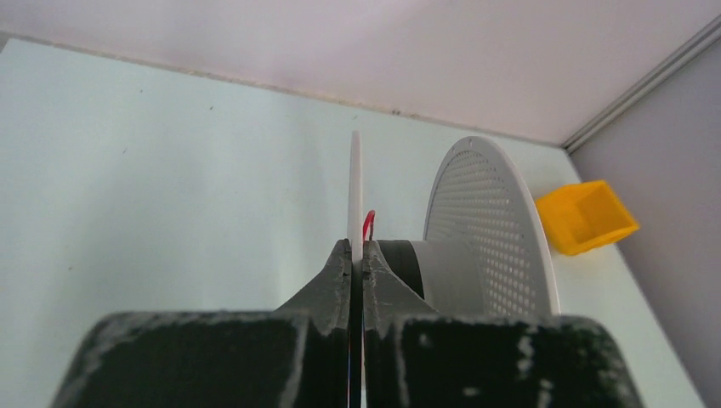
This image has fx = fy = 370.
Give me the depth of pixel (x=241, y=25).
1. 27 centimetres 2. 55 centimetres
2.
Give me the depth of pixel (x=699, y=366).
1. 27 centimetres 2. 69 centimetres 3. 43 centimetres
2.
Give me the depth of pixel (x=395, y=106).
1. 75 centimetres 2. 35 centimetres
1.
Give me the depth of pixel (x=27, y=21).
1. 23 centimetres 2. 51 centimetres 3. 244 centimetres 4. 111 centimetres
2.
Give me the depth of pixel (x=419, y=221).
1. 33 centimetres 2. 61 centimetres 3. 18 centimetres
2.
